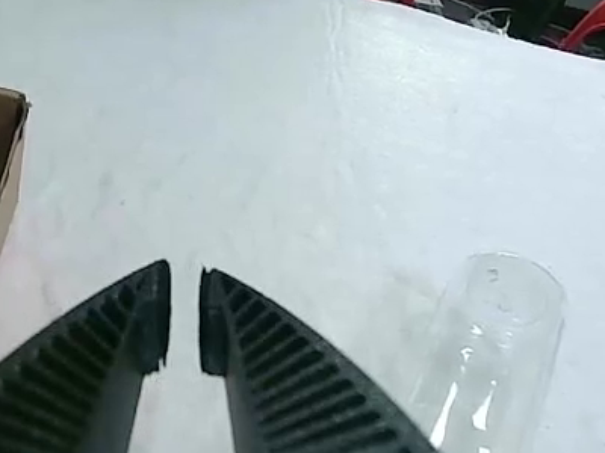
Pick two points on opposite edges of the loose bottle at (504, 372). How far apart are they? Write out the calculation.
Actual size ≈ 4.4 cm
Opposite edges: (436, 351), (548, 386)
Apparent size = √((548 - 436)² + (386 - 351)²) = 117 px
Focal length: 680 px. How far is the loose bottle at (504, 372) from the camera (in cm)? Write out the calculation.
Depth = focal length × actual size / apparent size = 680 × 4.4 / 117 = 25.6 cm
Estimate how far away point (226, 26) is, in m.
0.385
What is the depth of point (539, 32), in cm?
200.9
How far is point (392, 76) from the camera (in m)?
0.388
